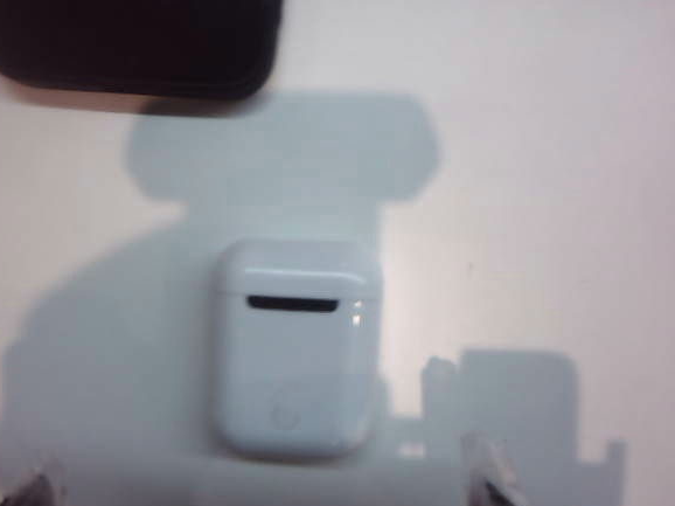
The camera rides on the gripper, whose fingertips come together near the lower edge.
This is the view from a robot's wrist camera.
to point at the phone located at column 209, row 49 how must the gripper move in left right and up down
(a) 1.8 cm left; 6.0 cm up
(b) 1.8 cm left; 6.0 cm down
(a) 1.8 cm left; 6.0 cm up

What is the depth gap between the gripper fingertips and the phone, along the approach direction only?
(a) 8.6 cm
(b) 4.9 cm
(a) 8.6 cm

